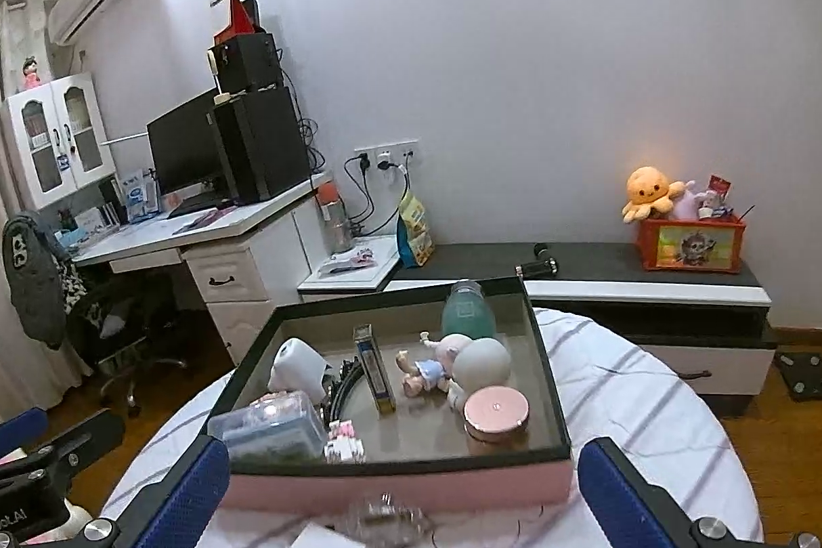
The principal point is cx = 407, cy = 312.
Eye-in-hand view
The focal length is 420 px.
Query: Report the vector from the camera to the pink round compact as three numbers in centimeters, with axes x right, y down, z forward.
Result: [6.4, 6.0, 26.9]
